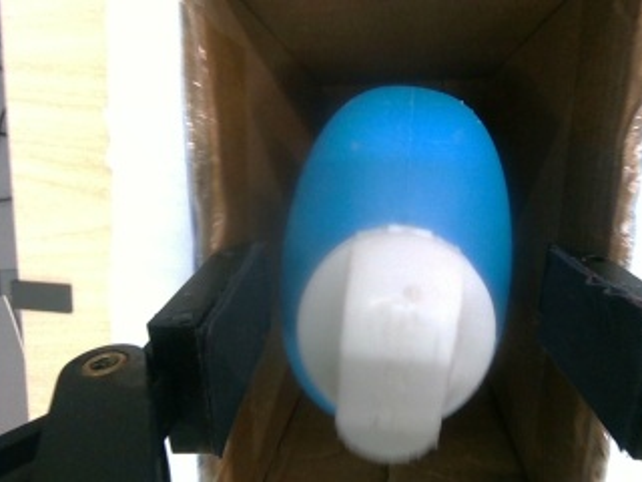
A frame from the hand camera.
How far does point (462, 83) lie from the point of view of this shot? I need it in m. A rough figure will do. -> 0.22
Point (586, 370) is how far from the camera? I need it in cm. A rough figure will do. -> 7
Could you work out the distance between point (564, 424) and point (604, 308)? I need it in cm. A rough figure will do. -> 4
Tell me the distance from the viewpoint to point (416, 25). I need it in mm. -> 141
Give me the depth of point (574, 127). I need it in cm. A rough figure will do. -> 11
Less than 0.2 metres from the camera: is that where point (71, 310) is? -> nope
